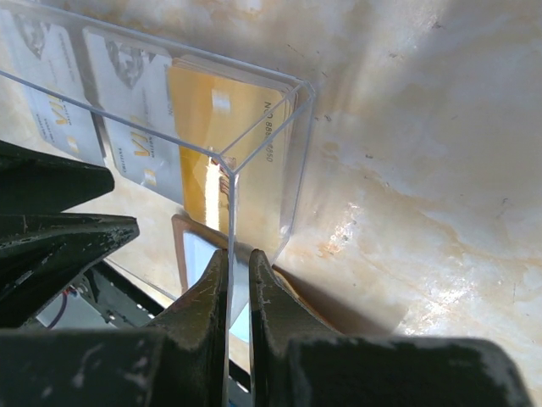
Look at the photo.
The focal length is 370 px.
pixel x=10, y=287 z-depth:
13.6 cm
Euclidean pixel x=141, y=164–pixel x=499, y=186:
16.8 cm
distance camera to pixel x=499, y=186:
12.7 cm
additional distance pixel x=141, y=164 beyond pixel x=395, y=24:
8.6 cm
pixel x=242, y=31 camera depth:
14.6 cm
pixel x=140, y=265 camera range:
34.5 cm
